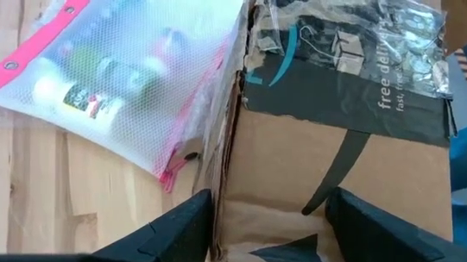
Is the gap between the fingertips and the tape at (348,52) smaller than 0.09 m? yes
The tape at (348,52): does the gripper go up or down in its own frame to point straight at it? up
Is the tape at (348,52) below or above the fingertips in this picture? above
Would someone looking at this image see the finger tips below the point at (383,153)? yes
